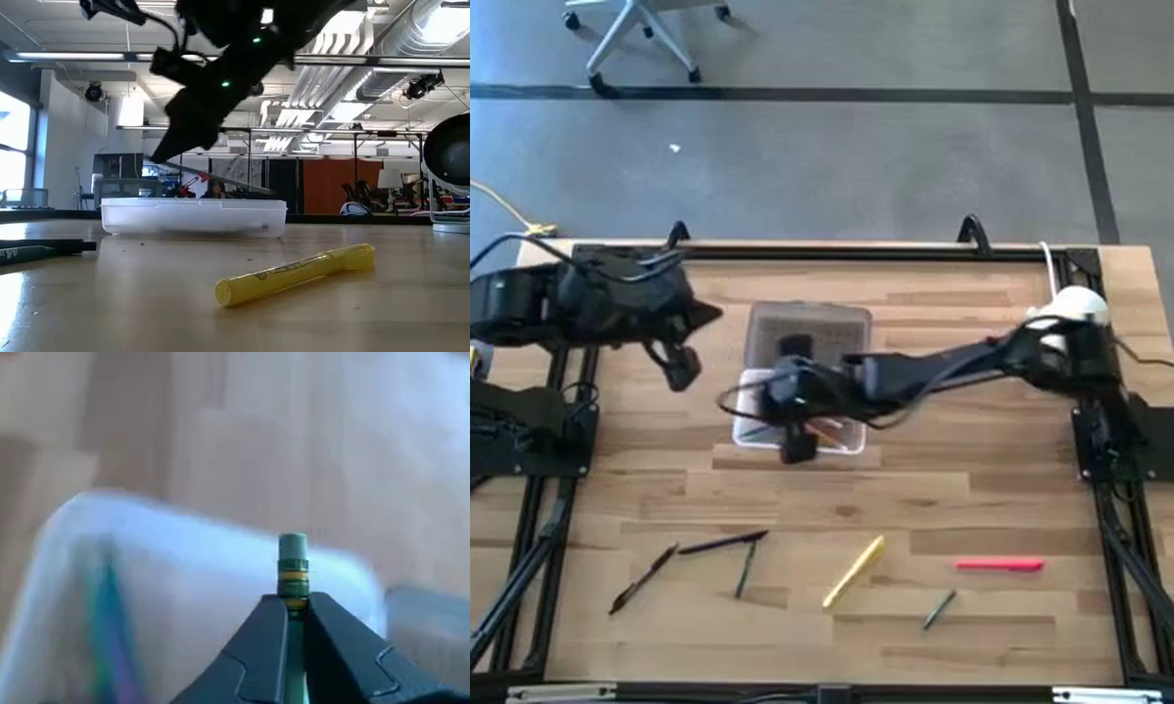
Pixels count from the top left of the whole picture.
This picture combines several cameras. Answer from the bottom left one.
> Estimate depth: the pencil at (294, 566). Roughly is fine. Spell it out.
ten centimetres
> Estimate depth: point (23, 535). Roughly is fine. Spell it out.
eighteen centimetres
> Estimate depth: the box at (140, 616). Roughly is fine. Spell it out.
eighteen centimetres
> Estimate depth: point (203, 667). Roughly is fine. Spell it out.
eighteen centimetres
